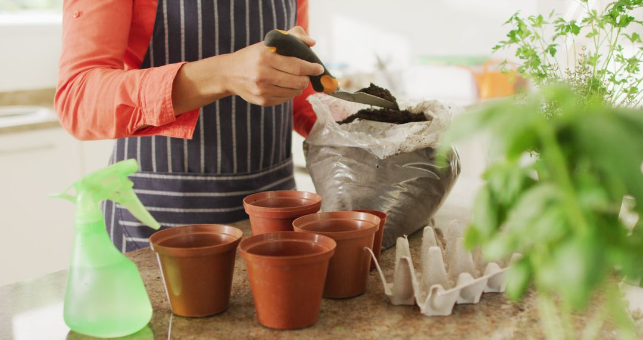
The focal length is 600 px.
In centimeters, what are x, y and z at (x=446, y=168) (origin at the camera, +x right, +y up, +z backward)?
(22, 0, -106)

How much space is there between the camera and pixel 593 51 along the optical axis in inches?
98.5

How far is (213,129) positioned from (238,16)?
0.76 feet

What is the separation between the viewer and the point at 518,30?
3.03 ft

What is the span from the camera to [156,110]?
38.6 inches

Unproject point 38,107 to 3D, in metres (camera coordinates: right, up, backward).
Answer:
(-1.34, 0.30, -2.83)

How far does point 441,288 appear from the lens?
689 mm

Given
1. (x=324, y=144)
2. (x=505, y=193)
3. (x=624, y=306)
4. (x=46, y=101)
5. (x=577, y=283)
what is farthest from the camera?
(x=46, y=101)

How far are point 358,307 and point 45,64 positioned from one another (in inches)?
105

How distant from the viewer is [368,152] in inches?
39.5

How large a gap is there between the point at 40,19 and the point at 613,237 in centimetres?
312

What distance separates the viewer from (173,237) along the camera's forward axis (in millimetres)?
736

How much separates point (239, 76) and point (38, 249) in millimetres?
1649

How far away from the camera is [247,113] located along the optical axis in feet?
4.06

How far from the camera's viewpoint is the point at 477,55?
10.7 ft

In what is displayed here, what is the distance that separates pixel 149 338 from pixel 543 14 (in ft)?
9.27

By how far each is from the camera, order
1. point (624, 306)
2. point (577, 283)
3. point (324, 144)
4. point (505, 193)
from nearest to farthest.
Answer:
point (577, 283), point (505, 193), point (624, 306), point (324, 144)

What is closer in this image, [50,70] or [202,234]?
[202,234]

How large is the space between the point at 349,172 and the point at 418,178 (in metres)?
0.12

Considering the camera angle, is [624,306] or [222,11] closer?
[624,306]

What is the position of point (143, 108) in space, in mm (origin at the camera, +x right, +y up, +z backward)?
(-294, 101, -987)

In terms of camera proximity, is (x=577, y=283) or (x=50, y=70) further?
(x=50, y=70)

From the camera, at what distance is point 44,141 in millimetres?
2277
